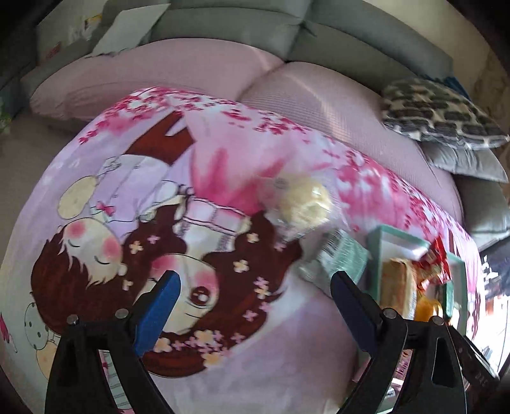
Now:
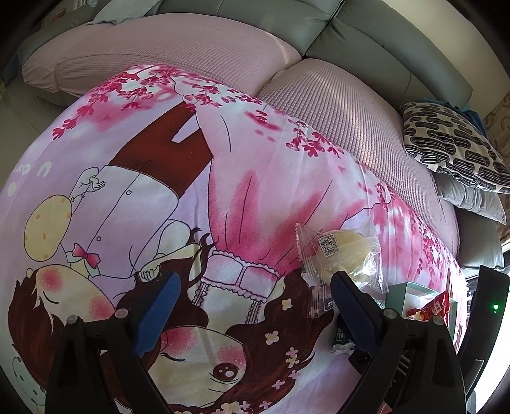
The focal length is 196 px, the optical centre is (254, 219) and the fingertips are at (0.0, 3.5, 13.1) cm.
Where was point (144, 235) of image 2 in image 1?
[145, 191]
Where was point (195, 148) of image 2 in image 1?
[182, 138]
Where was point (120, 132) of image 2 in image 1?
[129, 134]
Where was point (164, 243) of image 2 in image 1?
[159, 195]
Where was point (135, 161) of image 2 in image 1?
[141, 150]
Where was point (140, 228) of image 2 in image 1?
[143, 187]
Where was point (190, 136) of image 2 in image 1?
[179, 131]
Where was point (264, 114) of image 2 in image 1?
[238, 111]
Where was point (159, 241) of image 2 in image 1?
[155, 194]
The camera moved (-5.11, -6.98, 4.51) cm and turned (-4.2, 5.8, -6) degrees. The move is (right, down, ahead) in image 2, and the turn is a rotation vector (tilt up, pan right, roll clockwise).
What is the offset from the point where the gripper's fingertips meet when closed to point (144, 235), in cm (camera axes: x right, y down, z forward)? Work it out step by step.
Match in image 1: (145, 191)
Lens distortion: too large to triangulate
Depth: about 13.2 cm
Right of the camera: about -8.3 cm
Down from the camera: about 1.2 cm
Offset = (right, down, depth) - fingertips = (-8.3, 1.2, 13.2) - (0.0, 3.5, 13.1) = (-8.3, -2.3, 0.1) cm
Is that point where the fingertips would close? no
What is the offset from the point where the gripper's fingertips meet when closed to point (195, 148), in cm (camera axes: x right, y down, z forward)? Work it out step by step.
Match in image 1: (182, 138)
Lens distortion: too large to triangulate
Depth: about 17.3 cm
Right of the camera: about -5.6 cm
Down from the camera: about -6.8 cm
Offset = (right, down, depth) - fingertips = (-5.6, -6.8, 17.3) - (0.0, 3.5, 13.1) = (-5.6, -10.3, 4.2) cm
Is that point where the fingertips would close? no
